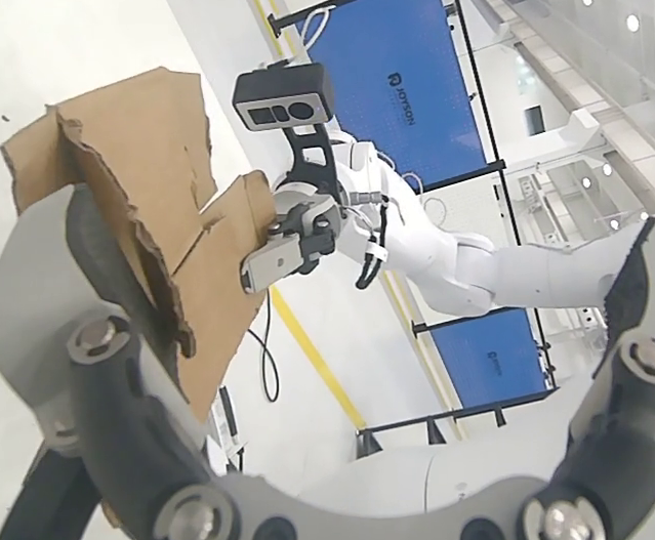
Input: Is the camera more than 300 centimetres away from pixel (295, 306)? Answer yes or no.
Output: no
